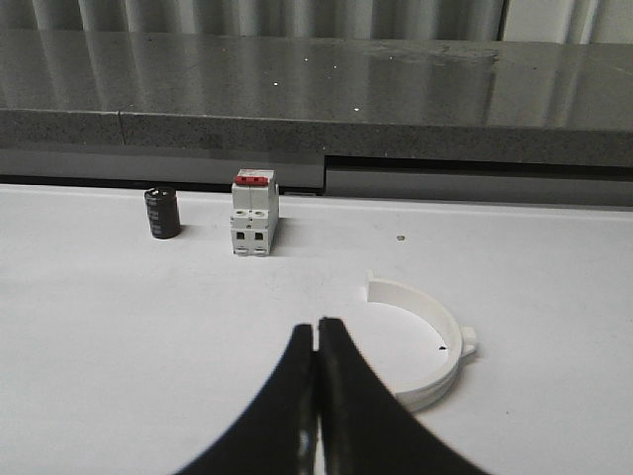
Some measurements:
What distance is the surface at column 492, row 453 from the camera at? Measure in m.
About 0.289 m
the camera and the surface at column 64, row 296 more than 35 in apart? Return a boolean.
False
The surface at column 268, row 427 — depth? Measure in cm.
About 7.2 cm
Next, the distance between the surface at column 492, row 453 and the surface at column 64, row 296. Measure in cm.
About 34.7 cm
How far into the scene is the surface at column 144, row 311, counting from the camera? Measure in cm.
About 39.8 cm
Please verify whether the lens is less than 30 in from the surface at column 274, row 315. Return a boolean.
True
